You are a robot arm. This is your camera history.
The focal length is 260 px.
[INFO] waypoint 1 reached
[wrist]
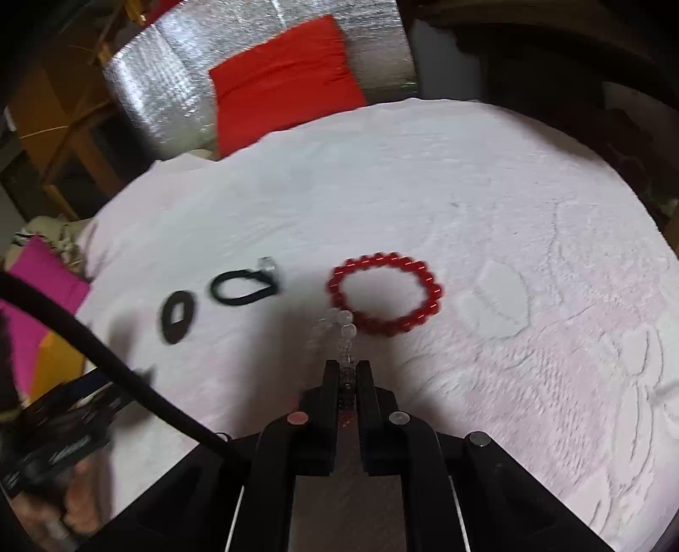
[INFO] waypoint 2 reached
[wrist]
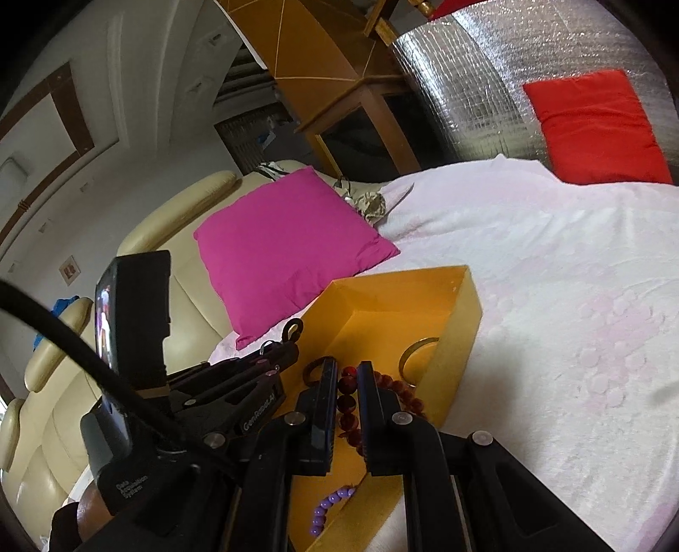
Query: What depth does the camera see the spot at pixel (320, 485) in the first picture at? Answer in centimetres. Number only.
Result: 10.2
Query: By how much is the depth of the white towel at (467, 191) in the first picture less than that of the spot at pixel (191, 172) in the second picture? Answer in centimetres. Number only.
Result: 322.1
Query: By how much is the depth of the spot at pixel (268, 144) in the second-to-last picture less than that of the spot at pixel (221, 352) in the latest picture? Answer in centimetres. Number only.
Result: 16.3
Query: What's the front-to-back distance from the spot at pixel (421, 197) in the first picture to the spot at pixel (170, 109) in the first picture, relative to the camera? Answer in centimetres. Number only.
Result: 39.8
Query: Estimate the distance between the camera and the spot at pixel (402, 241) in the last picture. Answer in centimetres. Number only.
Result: 58.6
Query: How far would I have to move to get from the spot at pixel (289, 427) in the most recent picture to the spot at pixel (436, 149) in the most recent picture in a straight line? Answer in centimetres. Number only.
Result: 106.9
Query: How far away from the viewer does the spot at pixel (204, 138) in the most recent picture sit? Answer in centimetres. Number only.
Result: 341.4
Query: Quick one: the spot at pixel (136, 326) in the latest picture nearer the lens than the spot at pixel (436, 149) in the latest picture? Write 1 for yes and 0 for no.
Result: 1
